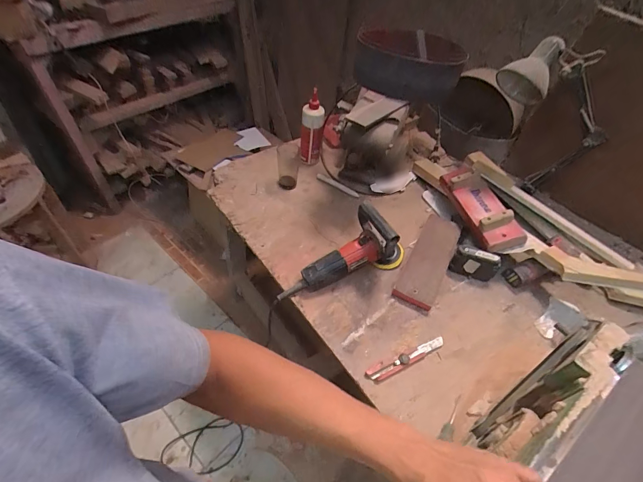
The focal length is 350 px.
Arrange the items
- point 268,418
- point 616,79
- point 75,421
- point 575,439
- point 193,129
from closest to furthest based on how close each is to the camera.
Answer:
point 75,421 < point 268,418 < point 575,439 < point 616,79 < point 193,129

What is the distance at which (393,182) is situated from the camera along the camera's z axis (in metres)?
1.078

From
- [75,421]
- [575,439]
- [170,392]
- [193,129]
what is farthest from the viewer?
[193,129]

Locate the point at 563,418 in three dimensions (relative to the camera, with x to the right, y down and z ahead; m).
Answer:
(0.292, 0.215, 0.416)

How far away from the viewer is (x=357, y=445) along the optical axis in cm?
32.6

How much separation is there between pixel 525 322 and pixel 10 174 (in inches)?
69.76

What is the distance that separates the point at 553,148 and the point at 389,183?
0.474 meters

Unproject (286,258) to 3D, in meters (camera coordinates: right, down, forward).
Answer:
(-0.089, 0.045, 0.887)

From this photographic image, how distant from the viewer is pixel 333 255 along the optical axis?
0.808 metres

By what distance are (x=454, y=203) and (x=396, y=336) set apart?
0.452m

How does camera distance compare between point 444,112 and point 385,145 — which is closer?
point 385,145

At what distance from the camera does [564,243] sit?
0.891m

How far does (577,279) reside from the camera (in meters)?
0.747

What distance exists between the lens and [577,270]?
0.751 metres

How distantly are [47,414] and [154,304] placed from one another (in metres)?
0.146

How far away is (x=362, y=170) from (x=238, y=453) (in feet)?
3.461

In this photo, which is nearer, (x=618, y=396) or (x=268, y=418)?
(x=268, y=418)

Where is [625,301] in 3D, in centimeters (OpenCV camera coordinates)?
(74.4, 14.8, 84.4)

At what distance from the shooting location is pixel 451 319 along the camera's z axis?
78.9cm

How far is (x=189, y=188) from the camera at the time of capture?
5.470 feet

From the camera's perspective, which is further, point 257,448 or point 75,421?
point 257,448

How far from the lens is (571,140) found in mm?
939

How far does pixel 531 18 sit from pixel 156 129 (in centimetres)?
163.8
